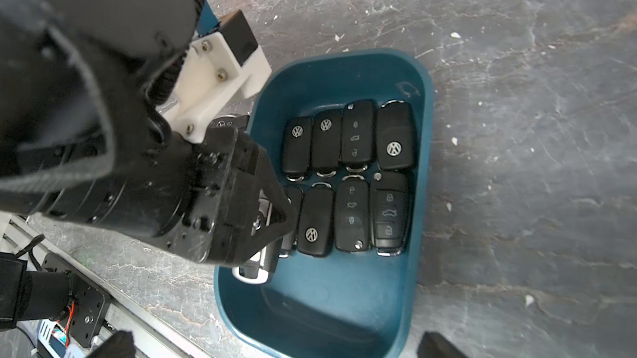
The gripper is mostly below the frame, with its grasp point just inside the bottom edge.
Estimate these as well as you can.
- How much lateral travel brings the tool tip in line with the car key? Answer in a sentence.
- Centering the tool tip on the car key calls for a sideways translation of 2.0 cm left.
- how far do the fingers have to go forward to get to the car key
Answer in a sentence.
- For the fingertips to be even with the car key, the arm must advance 10.4 cm.
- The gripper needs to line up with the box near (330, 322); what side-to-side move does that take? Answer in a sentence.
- The left-right offset of the box with respect to the end effector is 4.4 cm right.
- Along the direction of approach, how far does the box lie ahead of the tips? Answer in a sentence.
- Counting only the direction the gripper points, the box is ahead of the jaw tips by 12.2 cm.
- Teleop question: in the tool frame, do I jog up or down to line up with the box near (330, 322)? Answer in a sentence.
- To aim directly at the box near (330, 322), the end effector must shift, in its own frame, down.
